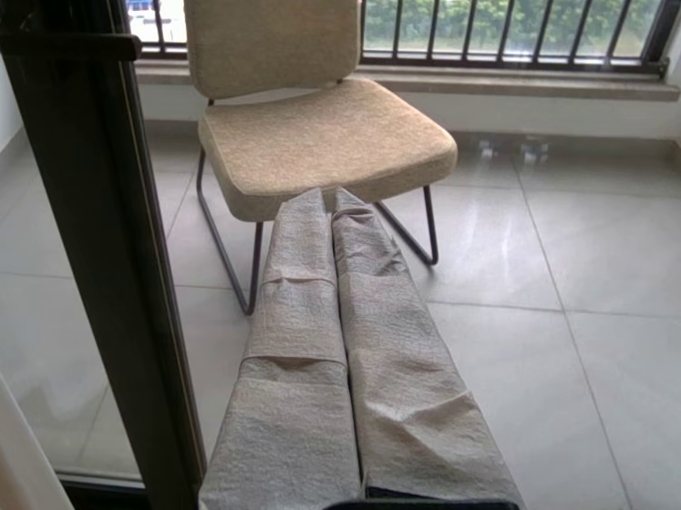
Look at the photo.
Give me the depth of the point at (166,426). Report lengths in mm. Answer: About 854mm.
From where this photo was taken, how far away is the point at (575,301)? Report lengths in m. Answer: About 1.75m.
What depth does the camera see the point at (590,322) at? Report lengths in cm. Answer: About 169cm.
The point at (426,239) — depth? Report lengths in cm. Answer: About 193cm.
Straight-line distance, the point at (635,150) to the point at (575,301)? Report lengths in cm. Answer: About 81cm.
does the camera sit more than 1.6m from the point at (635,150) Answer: Yes.
